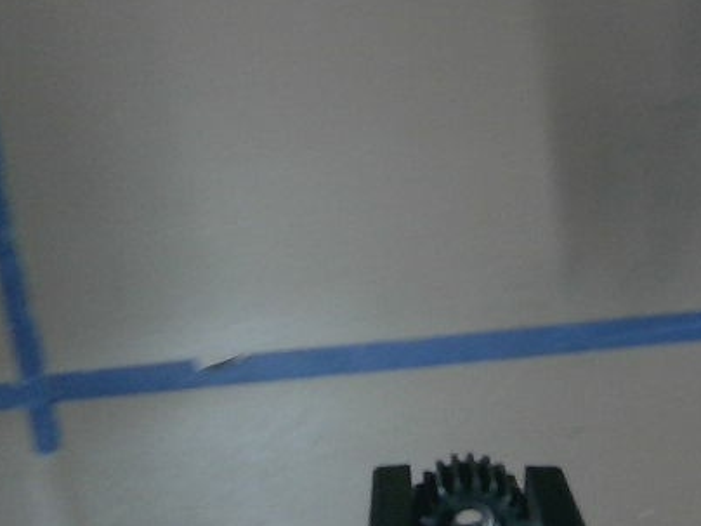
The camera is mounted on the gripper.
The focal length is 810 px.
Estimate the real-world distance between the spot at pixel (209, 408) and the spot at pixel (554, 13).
about 0.164 meters
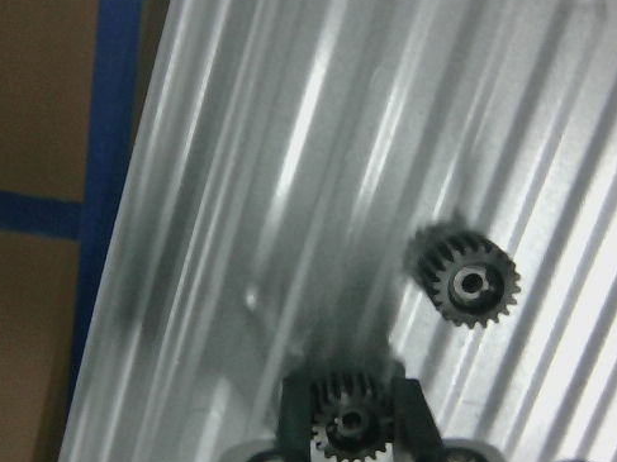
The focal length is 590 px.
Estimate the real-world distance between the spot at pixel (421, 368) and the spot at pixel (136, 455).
about 0.079 meters
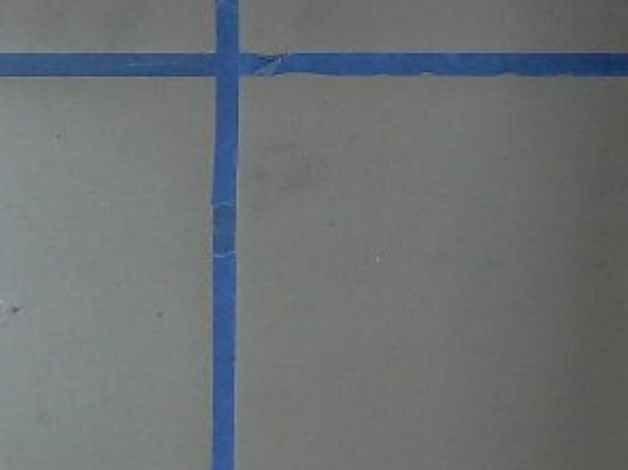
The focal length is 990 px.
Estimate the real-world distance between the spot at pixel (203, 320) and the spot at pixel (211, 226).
about 0.044 meters
